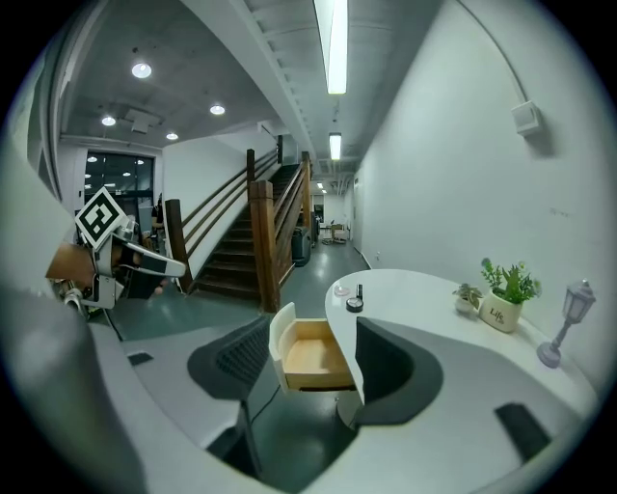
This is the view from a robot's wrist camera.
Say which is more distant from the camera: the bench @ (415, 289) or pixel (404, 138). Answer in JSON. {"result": "pixel (404, 138)"}
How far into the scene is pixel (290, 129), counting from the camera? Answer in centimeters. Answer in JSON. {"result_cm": 204.9}
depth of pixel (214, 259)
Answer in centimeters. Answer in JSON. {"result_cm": 216.6}
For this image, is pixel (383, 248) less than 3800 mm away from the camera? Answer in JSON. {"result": true}
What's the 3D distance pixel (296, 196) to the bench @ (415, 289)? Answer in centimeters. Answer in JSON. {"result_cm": 242.2}
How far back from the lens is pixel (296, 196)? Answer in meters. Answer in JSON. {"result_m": 2.524}
